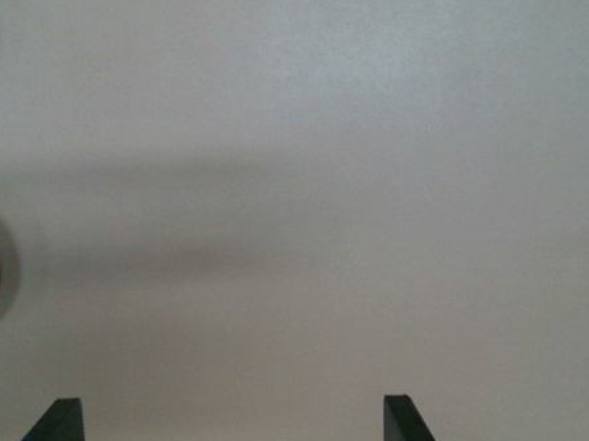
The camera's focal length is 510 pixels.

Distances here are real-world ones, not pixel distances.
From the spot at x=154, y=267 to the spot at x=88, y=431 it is 244 mm.
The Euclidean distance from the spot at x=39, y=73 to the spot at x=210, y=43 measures 191 mm.
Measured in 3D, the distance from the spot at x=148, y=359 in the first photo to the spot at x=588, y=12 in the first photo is 629 mm.
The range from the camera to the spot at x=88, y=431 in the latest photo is 642 mm.
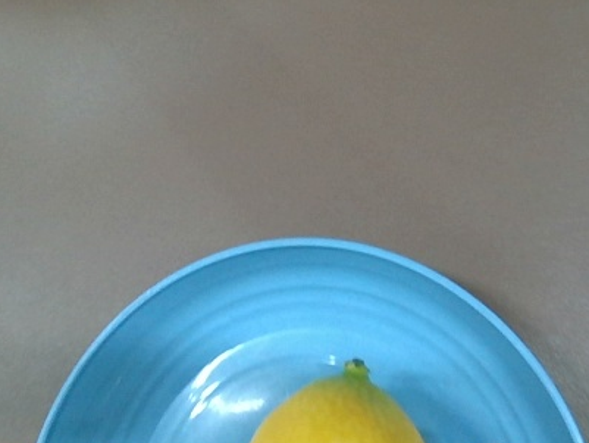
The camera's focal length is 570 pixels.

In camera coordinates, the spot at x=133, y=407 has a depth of 219 mm.
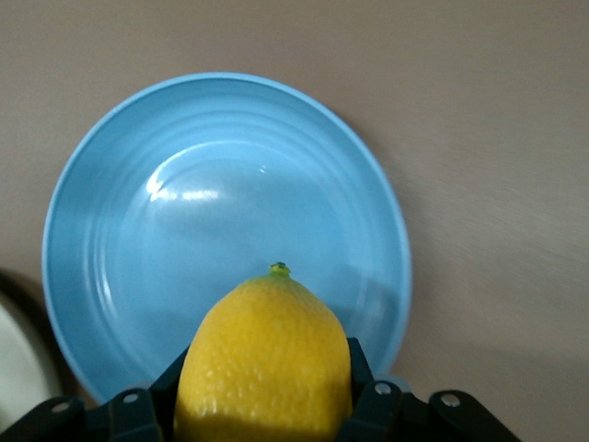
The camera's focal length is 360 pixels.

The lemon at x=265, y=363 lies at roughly 106 mm from the camera.
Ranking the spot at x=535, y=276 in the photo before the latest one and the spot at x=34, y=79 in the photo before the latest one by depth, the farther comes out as the spot at x=34, y=79 in the photo before the latest one.
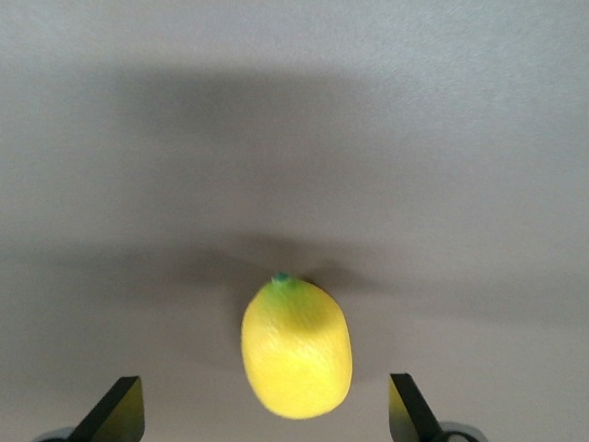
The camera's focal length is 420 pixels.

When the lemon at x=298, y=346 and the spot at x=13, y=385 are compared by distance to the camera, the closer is the lemon at x=298, y=346.
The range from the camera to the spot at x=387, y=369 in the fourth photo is 273 mm.
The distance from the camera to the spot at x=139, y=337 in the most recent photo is 285 mm.
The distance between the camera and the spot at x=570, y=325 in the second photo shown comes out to 192 mm.
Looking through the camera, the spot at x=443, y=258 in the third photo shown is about 183 mm away.
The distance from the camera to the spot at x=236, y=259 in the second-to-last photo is 196 mm.
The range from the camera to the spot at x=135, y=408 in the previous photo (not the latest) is 103 mm.
